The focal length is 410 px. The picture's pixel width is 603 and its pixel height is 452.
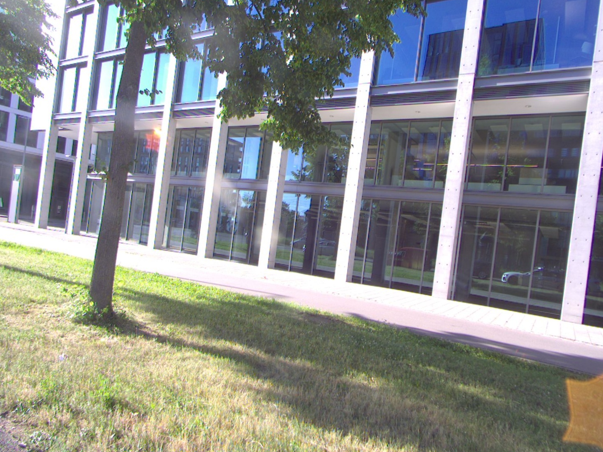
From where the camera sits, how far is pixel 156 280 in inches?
421

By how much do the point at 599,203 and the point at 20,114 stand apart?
50.6 metres

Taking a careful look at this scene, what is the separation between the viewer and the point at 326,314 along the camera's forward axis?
8.65 metres

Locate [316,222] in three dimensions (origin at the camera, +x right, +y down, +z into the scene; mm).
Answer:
(762, -176, 20410)

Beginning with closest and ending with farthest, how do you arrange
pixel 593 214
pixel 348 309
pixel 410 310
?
pixel 348 309 → pixel 410 310 → pixel 593 214

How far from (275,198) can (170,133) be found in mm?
7976

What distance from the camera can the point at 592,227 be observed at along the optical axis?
11286 mm

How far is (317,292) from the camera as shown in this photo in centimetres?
1195

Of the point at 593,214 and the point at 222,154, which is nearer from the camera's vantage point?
the point at 593,214

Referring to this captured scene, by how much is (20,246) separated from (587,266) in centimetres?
1848

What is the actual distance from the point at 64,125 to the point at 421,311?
87.6ft

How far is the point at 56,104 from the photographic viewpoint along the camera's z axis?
2844cm

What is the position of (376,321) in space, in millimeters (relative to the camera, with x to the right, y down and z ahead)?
(1610, 1963, 8617)

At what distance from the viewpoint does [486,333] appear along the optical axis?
8.59 metres

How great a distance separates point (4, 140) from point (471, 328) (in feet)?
163

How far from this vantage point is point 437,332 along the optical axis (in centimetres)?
810

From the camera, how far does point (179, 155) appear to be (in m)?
27.2

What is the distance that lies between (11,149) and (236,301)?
45.8 meters

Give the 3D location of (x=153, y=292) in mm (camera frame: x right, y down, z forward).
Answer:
(-3018, 1303, 8436)

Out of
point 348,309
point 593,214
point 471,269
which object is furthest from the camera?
point 471,269

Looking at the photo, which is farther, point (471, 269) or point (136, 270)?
point (471, 269)

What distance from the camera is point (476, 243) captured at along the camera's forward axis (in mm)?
14733

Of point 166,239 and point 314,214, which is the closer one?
point 314,214
